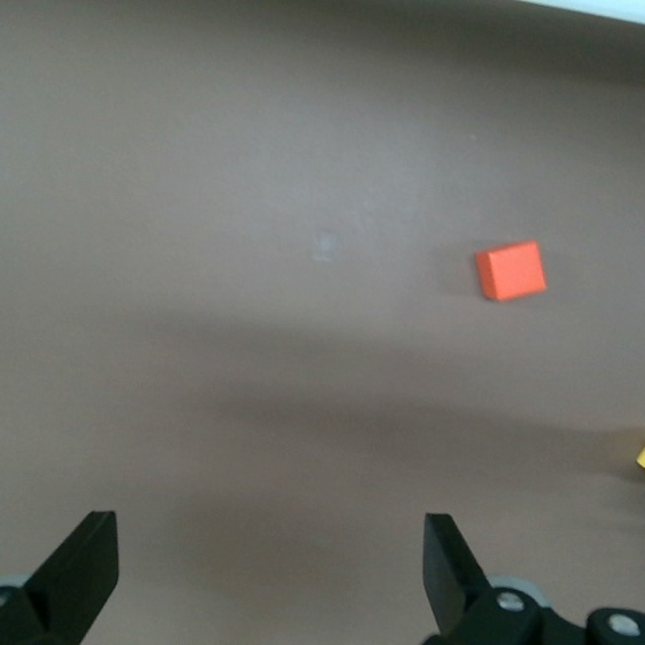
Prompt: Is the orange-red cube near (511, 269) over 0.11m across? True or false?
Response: false

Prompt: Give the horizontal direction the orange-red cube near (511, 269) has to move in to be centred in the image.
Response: left

